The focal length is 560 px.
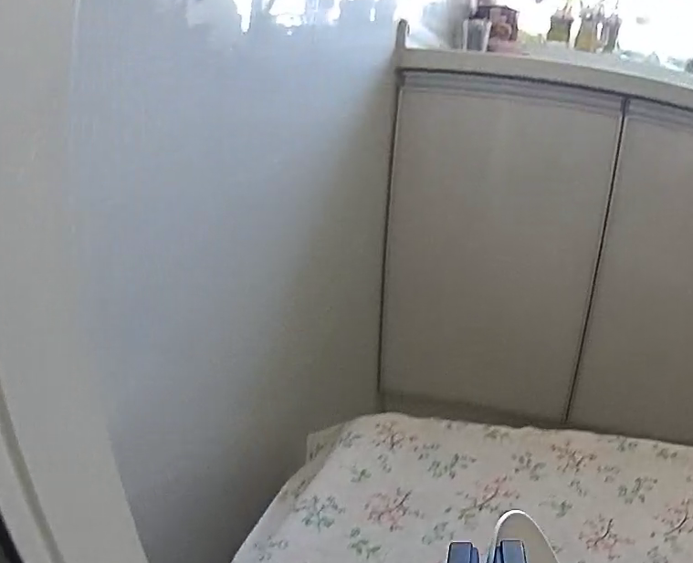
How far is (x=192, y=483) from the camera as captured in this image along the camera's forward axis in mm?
556

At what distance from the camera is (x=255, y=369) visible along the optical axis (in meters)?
0.679

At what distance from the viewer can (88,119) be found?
0.376m

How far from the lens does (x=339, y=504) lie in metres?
0.490

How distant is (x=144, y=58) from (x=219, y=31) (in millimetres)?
109

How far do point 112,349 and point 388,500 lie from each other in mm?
290

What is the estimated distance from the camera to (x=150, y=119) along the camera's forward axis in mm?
444

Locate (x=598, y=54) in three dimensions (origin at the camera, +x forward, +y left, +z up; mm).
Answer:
(1362, -635, 664)

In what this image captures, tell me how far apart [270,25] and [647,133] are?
2.157ft

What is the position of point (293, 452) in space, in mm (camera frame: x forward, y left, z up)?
(806, 83, -246)

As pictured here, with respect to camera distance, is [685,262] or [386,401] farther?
[386,401]

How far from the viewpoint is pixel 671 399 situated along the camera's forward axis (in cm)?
95.9

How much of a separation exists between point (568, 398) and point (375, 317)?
420 mm

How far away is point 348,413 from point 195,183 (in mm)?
621

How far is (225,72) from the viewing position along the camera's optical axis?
0.528 meters

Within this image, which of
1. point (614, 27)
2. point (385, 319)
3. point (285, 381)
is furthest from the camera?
point (614, 27)

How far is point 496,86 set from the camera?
3.092 ft

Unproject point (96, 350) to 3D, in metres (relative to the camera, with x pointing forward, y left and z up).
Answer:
(0.421, 0.203, -0.043)

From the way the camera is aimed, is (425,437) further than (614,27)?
No

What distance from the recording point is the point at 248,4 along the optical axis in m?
0.532

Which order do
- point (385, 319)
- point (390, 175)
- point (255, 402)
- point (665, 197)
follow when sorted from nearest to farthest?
point (255, 402) < point (665, 197) < point (390, 175) < point (385, 319)

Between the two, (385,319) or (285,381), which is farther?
(385,319)

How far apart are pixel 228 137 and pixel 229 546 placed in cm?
46.8
